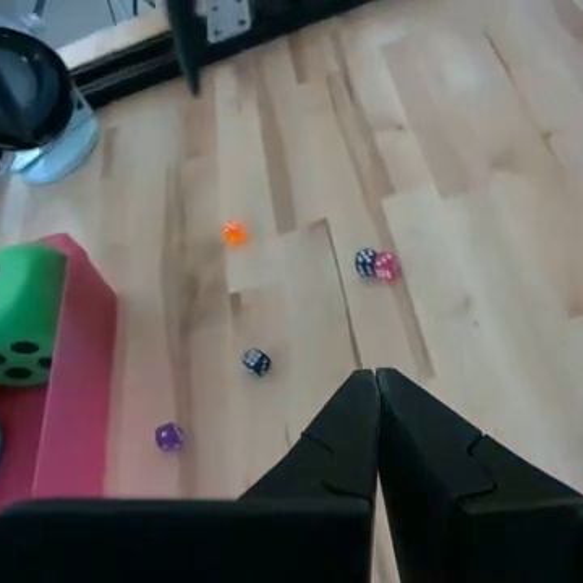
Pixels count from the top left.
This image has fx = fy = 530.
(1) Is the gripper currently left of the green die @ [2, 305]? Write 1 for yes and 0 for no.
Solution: 0
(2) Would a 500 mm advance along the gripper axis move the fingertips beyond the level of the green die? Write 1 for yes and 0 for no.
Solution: 1
